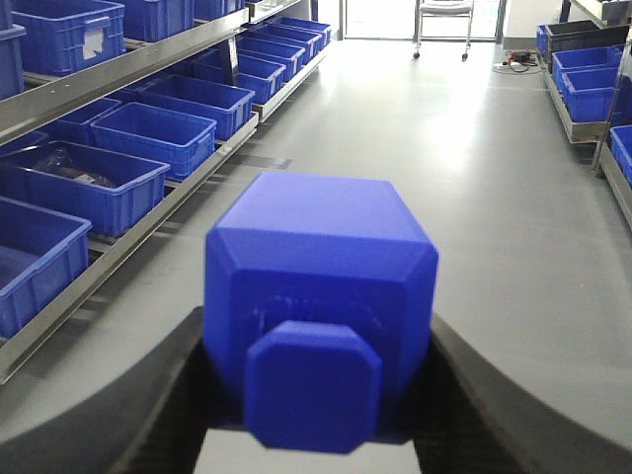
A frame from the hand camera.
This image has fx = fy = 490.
<question>Check which of pixel [26, 289] and pixel [285, 241] is farther from the camera.
(A) pixel [285, 241] (B) pixel [26, 289]</question>
<answer>B</answer>
<question>closer one? pixel [583, 286] / pixel [83, 285]
(A) pixel [583, 286] (B) pixel [83, 285]</question>
<answer>B</answer>
<question>Range to pixel [252, 276]? Round it.</question>
<answer>0.1m</answer>
<question>How far into the scene is pixel [72, 33], counting from the camera?
(A) 1.3m (B) 5.9m (C) 12.4m (D) 2.8m</question>
<answer>A</answer>
<question>Give me the range from the camera to pixel [562, 125].
(A) 11.0m (B) 21.2m (C) 5.7m (D) 3.0m</question>
<answer>D</answer>
<question>Give me the direct distance from pixel [562, 125] to pixel [252, 276].
(A) 4.7m (B) 3.3m</question>
<answer>B</answer>
<question>How far does pixel [285, 241] sit from pixel [26, 289]?
(A) 2.9m (B) 0.3m (C) 0.6m (D) 1.4m</question>
<answer>D</answer>
